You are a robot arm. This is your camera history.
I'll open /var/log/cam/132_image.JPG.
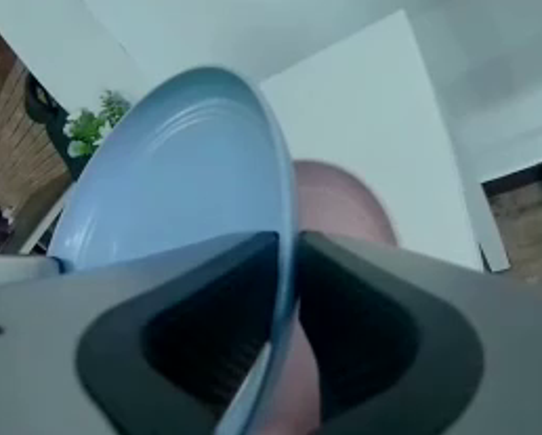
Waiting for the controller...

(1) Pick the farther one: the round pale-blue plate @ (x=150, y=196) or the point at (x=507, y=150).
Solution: point at (x=507, y=150)
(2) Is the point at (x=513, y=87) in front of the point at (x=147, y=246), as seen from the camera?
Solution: Nope
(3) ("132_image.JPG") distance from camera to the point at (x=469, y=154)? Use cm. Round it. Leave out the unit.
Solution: 78
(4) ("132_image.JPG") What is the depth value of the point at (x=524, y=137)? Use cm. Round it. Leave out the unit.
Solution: 69
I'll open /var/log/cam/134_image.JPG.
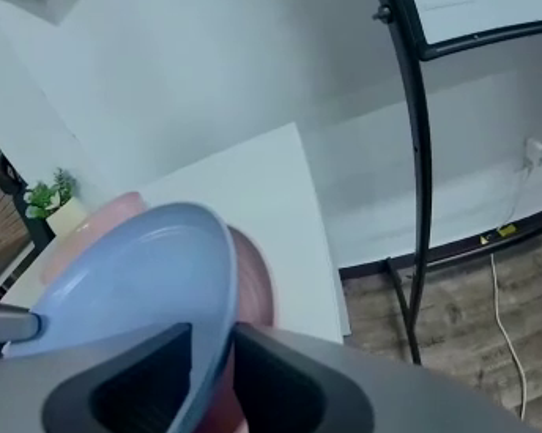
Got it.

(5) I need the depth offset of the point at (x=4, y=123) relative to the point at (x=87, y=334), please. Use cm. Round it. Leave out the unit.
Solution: 28
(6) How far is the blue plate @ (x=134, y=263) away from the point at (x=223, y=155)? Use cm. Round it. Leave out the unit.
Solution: 35
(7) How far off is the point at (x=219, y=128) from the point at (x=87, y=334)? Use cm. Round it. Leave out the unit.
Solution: 61
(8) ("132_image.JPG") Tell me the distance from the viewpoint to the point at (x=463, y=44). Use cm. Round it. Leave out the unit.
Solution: 53
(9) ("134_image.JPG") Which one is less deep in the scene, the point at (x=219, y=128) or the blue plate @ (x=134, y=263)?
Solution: blue plate @ (x=134, y=263)
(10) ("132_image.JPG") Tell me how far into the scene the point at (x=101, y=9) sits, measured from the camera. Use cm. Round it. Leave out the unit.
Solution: 53
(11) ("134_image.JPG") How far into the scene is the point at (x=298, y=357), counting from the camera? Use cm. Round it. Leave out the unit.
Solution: 8
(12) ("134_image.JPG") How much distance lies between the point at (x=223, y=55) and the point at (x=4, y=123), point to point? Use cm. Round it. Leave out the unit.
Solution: 73
